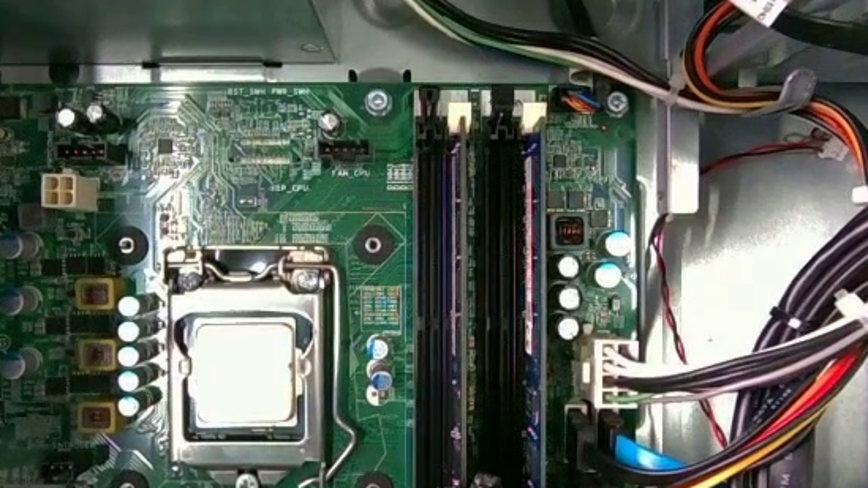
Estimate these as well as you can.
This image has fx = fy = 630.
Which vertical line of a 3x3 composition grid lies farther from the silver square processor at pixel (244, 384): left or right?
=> right
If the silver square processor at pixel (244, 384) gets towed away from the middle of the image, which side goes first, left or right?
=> left
